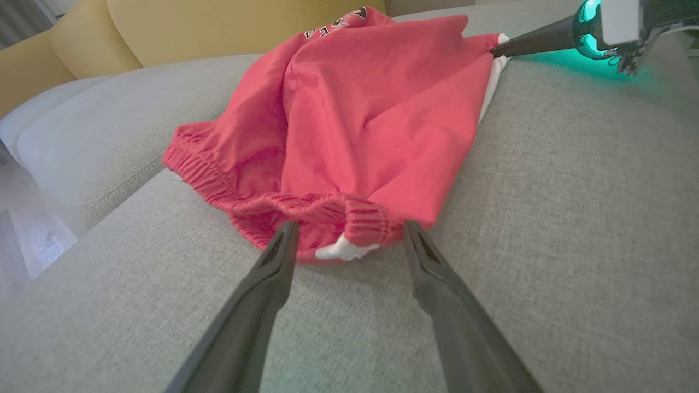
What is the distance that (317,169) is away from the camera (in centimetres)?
16.2

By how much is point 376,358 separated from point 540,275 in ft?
0.258

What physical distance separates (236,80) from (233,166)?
1.604ft

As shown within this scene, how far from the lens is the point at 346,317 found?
4.50 inches

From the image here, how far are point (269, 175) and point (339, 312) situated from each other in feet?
0.309

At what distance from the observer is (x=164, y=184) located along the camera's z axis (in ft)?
0.828

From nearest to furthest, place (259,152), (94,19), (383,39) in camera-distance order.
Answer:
(259,152)
(383,39)
(94,19)

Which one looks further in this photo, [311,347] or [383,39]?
[383,39]

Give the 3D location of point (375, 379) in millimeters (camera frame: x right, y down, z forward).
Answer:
(10, 69, 96)

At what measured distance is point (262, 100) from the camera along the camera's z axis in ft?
0.617

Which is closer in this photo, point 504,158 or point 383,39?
point 504,158

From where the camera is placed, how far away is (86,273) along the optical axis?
0.598 feet

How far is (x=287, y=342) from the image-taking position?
0.367 ft

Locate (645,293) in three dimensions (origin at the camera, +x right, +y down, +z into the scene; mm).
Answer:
(120, 39, 100)

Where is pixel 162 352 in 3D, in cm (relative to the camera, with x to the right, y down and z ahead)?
(-8.9, 7.5, 12.0)

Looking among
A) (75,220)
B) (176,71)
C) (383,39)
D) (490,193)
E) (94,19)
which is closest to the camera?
(490,193)

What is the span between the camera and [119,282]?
0.534 ft

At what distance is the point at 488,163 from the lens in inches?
6.38

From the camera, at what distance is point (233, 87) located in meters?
0.542

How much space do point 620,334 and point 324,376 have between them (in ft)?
0.371

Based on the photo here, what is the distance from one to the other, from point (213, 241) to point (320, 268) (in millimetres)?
78

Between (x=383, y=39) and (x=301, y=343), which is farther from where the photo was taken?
(x=383, y=39)

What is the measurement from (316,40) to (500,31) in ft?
0.816
